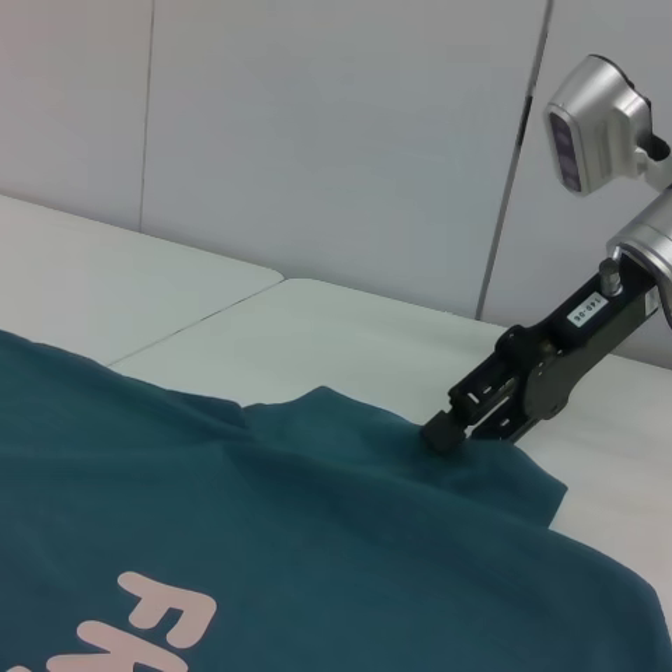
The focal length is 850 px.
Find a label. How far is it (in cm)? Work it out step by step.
Position in the image: (597, 301)
Edge pixels: (573, 323), (601, 297)
Size in the image = √((601 − 573)² + (323 − 297)²) = 38 px
True size ≈ 2.2 cm
Distance = focal length × true size ÷ size in the image = 850 × 2.2 ÷ 38 = 49.2 cm
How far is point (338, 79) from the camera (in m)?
0.81
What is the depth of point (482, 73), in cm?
75.2
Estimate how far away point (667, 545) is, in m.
0.48
